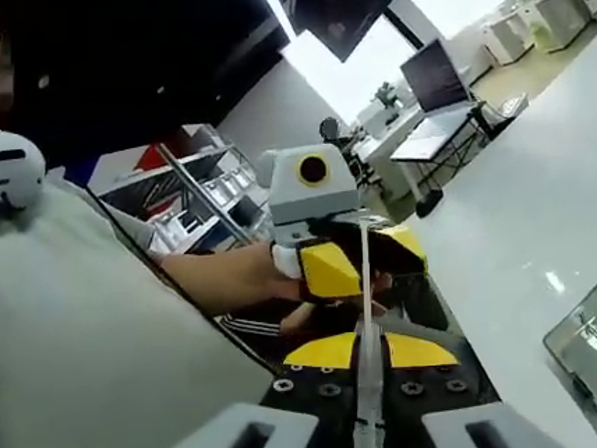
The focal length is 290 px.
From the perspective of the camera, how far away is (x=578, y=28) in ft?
6.108

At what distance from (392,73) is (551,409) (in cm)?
467.4

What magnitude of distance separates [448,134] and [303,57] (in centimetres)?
414.5

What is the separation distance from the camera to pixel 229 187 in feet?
8.937

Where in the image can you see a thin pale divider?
[366,284]

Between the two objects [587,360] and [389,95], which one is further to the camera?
[389,95]

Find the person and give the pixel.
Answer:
(59, 337)

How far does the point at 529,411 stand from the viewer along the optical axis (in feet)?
0.663

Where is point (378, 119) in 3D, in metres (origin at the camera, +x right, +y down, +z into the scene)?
(0.736, -0.989, 2.574)

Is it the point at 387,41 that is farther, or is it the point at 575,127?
the point at 387,41

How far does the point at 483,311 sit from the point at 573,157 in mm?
376

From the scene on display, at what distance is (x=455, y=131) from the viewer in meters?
0.745

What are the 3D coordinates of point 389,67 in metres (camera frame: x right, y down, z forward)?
(1.328, -2.417, 3.915)

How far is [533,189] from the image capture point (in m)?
0.445

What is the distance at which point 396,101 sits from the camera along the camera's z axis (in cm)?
268.9

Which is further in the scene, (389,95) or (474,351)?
(389,95)

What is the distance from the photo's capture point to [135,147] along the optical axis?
2828mm

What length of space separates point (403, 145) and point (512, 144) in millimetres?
500

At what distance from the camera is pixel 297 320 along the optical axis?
1.130 m
